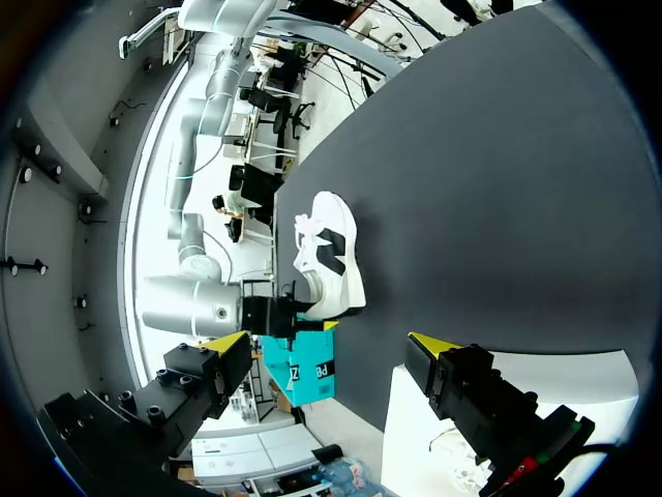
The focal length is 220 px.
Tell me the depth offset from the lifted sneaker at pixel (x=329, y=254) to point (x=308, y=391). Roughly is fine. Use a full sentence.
From the viewpoint, point (x=308, y=391) is farther than the lifted sneaker at pixel (x=329, y=254) by approximately 19 cm.
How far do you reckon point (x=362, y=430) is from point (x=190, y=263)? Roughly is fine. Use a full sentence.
The segment joining point (x=362, y=430) and point (x=190, y=263) has a length of 219 cm.
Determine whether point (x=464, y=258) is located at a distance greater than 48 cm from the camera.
nope
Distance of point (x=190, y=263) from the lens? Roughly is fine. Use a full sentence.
Point (x=190, y=263) is at a depth of 38 cm.
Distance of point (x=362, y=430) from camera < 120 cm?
nope
